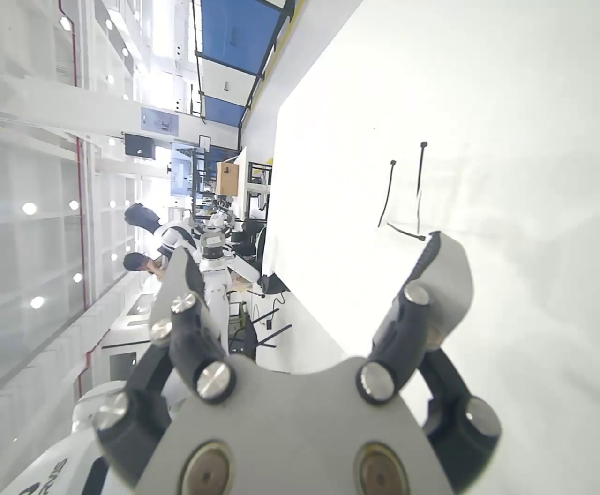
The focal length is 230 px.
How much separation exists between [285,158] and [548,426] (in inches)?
27.15

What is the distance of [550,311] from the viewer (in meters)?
0.150

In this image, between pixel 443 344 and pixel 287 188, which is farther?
pixel 287 188

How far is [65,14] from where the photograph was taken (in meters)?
3.717

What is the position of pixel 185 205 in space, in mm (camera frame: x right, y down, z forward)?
(-2939, -779, 5198)

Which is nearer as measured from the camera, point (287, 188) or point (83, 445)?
point (83, 445)

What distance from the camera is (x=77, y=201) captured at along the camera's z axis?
433.9cm

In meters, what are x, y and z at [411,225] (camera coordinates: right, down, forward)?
(0.130, -0.013, 0.255)

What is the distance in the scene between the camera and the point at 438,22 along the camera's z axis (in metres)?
0.227

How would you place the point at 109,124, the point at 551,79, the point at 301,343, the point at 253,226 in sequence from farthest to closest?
the point at 109,124, the point at 253,226, the point at 301,343, the point at 551,79

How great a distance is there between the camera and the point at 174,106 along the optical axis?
486.8 centimetres

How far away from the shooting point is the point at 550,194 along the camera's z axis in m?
0.153

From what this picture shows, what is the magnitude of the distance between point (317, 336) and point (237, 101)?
446.3 cm

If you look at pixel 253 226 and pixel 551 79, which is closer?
pixel 551 79

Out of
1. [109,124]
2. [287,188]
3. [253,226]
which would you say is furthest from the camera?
[109,124]

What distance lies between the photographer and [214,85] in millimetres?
3745

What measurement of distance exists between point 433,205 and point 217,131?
227.35 inches

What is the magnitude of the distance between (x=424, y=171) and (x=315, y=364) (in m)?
2.103

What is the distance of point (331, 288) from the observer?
1.340ft

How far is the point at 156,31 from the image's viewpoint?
412.5 centimetres

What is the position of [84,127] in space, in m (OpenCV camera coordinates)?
(-4.397, -2.176, 4.138)

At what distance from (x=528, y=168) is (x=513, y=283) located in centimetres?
9.0

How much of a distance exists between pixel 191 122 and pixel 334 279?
5796mm
